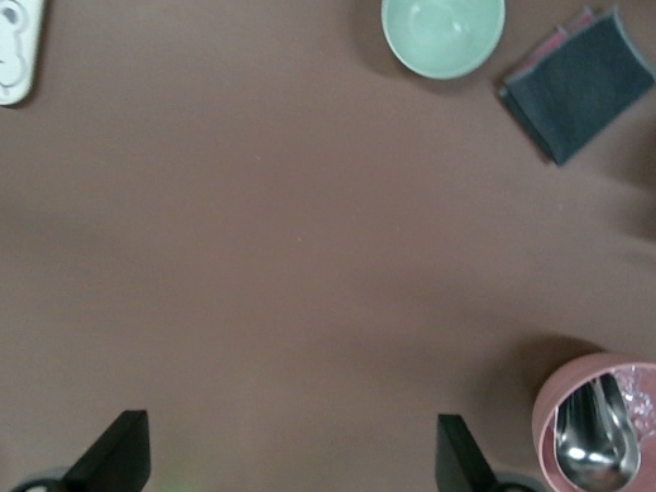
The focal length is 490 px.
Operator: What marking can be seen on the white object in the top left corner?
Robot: a cartoon bear-like figure
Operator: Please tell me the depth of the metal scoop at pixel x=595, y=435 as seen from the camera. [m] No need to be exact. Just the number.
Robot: 0.57
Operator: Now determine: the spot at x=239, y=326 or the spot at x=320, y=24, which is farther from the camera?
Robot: spot at x=239, y=326
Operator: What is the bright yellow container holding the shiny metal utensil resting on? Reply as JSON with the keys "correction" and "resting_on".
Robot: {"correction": "the container is pink, not yellow", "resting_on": "a brownish flat surface"}
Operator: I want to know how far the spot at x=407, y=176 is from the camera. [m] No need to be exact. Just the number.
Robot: 0.57
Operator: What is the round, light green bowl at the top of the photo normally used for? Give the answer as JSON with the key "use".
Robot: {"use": "holding food"}
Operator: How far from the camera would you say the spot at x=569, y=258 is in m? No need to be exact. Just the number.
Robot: 0.59
